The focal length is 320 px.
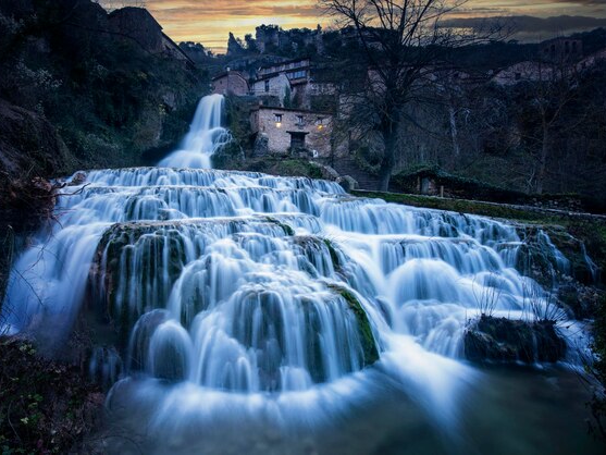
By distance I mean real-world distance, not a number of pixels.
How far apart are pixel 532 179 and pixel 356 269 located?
23.2m

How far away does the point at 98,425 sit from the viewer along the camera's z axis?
3.98 m

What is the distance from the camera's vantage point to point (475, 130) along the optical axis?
95.0 ft

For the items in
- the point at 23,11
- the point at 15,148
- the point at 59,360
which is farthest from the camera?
the point at 23,11

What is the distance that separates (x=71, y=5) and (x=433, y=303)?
68.9ft

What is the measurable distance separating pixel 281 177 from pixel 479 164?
21693 mm

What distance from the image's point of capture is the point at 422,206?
45.8ft

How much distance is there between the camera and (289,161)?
25787 mm

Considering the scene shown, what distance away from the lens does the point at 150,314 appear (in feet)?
18.3

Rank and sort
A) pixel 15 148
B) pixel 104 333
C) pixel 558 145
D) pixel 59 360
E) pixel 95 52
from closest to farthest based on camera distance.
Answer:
1. pixel 59 360
2. pixel 104 333
3. pixel 15 148
4. pixel 95 52
5. pixel 558 145

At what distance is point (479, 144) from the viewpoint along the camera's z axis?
30886 mm

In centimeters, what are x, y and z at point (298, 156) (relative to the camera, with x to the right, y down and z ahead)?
(-47, -678, 3007)

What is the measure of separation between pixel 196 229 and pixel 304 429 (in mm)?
4738

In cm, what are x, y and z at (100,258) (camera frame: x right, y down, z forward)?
(-394, 60, 600)

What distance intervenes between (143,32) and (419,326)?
33.0 metres

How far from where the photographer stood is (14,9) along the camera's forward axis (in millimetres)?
12556

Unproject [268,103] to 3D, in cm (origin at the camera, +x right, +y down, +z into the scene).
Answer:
(-450, -1572, 4009)

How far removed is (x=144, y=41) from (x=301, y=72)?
77.9 feet

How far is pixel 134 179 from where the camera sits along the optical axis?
12899mm

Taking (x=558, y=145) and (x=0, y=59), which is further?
(x=558, y=145)

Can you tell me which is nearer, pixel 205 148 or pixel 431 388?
pixel 431 388

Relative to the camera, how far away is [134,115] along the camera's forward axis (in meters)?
21.5

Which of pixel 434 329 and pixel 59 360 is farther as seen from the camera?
pixel 434 329
